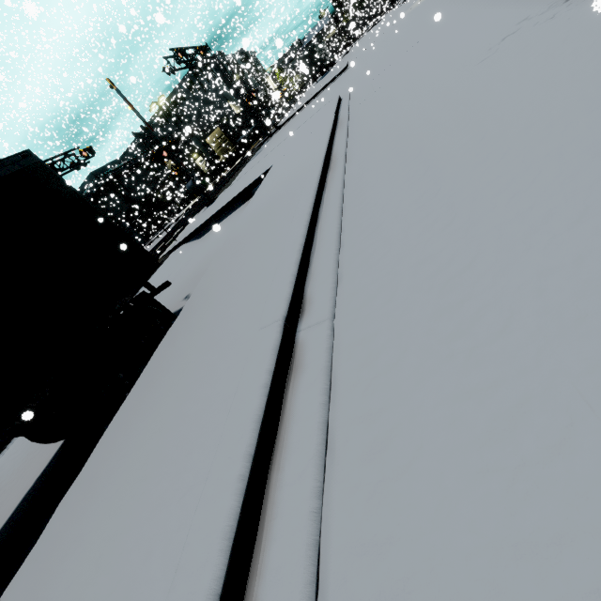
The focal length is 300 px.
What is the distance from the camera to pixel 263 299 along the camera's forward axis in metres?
3.45

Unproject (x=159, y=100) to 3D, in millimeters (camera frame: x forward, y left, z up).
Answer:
(32969, 15506, 21996)

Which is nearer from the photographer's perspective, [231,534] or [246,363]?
[231,534]

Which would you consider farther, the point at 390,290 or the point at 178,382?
the point at 178,382

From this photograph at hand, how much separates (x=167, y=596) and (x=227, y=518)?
45 centimetres

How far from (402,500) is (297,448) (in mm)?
729

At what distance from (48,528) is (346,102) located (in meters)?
13.9

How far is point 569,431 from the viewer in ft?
4.05

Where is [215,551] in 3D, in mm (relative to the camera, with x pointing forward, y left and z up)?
(1551, 439, -1296)

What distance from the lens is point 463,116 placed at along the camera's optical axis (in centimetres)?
398

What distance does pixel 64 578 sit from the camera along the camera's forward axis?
2262mm

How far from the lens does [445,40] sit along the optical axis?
803 cm

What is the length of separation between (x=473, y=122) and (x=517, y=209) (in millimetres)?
2129

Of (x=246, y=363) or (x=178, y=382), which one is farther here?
(x=178, y=382)

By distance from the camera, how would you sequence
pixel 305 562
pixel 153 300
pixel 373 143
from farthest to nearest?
1. pixel 153 300
2. pixel 373 143
3. pixel 305 562

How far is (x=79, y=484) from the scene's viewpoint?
3266 millimetres

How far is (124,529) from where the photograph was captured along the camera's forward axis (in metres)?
2.23

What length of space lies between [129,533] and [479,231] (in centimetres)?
343

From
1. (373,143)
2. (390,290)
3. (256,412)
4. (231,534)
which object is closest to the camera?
(231,534)

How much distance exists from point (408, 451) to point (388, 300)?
1.23 meters

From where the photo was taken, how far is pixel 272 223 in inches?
216

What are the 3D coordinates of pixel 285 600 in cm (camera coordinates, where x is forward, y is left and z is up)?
(140, 7, -140)

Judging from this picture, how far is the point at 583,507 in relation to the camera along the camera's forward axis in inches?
42.3
